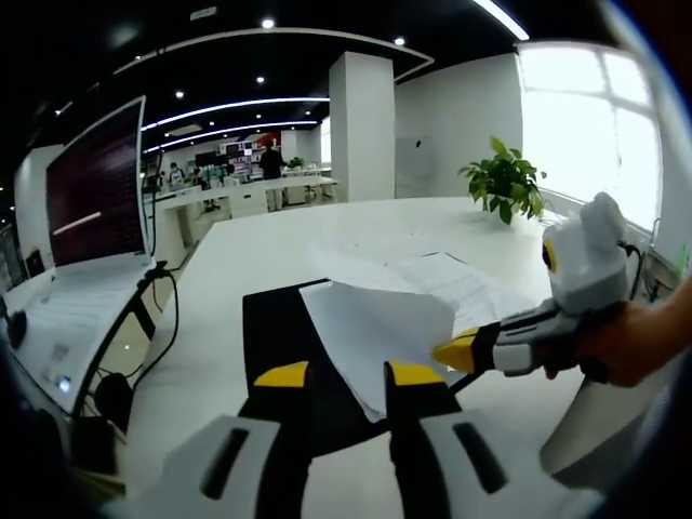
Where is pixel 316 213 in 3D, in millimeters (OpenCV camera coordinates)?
(-140, -198, 972)

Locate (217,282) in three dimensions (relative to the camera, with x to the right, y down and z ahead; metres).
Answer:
(-0.292, 0.053, 0.448)

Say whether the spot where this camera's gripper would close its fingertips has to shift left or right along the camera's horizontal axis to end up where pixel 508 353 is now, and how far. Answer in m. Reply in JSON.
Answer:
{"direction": "right", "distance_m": 0.108}

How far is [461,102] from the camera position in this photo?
7.424 feet

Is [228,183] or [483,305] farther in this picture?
[228,183]

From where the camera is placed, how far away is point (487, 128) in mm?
2050

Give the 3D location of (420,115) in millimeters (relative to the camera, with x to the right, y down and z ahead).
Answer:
(1158, -2328, 3020)

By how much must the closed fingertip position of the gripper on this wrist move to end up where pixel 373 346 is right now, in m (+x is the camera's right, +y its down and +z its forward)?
(0.030, 0.057, 0.169)

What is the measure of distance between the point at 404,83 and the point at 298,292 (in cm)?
436.1

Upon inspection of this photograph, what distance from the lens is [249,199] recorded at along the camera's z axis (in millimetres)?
2111

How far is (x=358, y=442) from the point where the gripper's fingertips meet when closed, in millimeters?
129

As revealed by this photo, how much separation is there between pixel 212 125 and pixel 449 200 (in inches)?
259.10

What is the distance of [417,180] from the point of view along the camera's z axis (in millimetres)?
3426

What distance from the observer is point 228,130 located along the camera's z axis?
5.063m

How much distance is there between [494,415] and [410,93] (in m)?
4.321

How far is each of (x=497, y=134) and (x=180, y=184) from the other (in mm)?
6332

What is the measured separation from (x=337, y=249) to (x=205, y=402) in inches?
18.81

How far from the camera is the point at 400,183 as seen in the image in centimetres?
383.2

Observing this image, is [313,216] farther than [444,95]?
No

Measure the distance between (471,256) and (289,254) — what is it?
1.573 feet

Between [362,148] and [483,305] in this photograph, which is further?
[362,148]

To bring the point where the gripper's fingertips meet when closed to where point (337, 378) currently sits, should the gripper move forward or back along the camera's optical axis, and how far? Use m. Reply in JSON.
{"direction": "forward", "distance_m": 0.125}

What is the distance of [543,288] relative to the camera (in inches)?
14.87

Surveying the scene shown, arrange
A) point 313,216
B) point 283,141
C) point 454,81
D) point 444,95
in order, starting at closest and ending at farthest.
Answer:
point 313,216 → point 454,81 → point 444,95 → point 283,141

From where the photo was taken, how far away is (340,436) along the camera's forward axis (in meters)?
0.173

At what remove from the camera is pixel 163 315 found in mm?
331

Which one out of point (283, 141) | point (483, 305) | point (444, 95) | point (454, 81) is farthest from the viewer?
point (283, 141)
